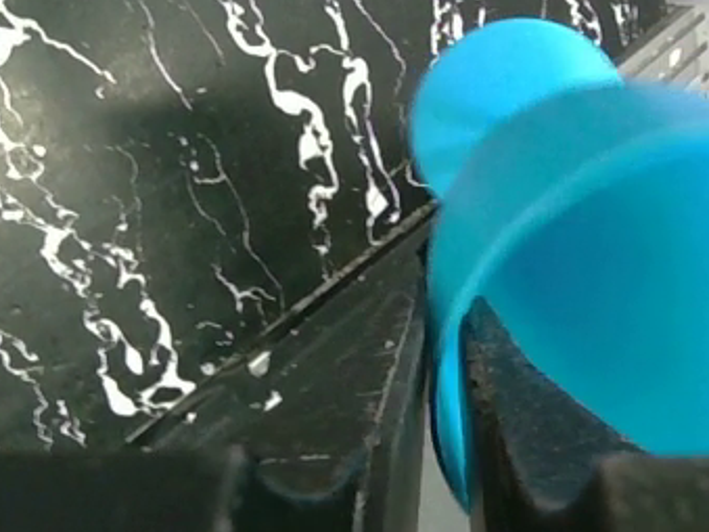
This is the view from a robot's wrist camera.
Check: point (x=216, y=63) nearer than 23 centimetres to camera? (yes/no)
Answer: No
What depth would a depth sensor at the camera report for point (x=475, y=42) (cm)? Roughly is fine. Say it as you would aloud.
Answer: Twenty-six centimetres
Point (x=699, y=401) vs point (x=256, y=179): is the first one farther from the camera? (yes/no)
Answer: No
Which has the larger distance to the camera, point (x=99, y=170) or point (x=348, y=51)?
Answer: Point (x=348, y=51)
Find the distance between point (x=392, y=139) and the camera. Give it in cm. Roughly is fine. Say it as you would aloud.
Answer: Forty-nine centimetres
